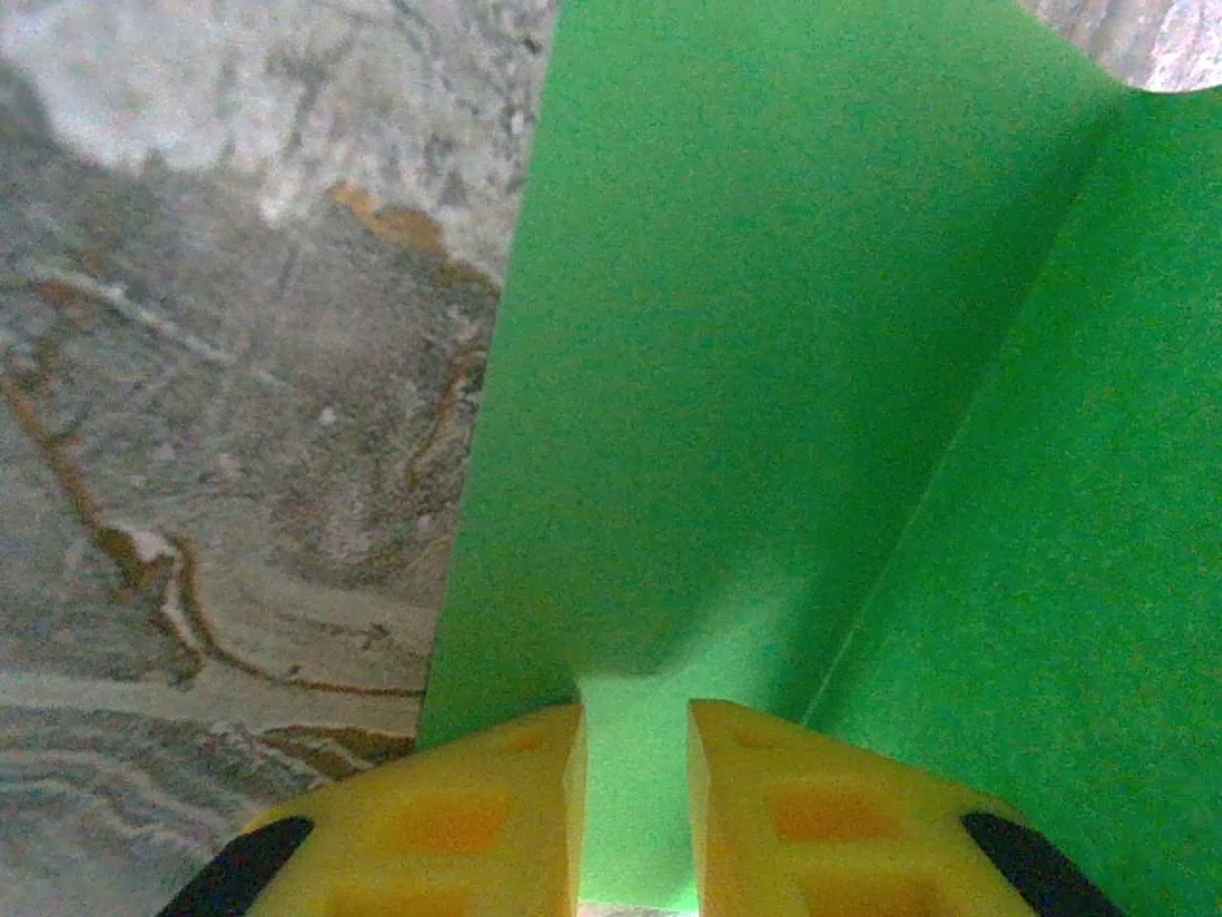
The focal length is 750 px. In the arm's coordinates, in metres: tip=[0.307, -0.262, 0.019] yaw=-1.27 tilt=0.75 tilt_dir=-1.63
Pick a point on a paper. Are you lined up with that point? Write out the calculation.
Paper: pixel (762, 344)
Going straight down, the gripper lands at: (630, 741)
Error right in the image ≈ 0.017 m
Error up in the image ≈ 0.049 m
Image right, in the arm's axes = (cos(yaw), sin(yaw)) = (cos(-1.27), sin(-1.27)) = (0.296, -0.955)
Image up, in the arm's axes = (-sin(yaw), cos(yaw)) = (0.955, 0.296)
Move = error right × image right + error up × image up = 0.017 × (0.296, -0.955) + 0.049 × (0.955, 0.296) = (0.052, -0.002) m
Goal = tip + move = (0.307, -0.262) + (0.052, -0.002) = (0.359, -0.264) m
Distance to move = √(0.052² + (-0.002)²) = 0.052 m
Lined up (within 0.02 m)? 0.052 ≥ 0.02, so no
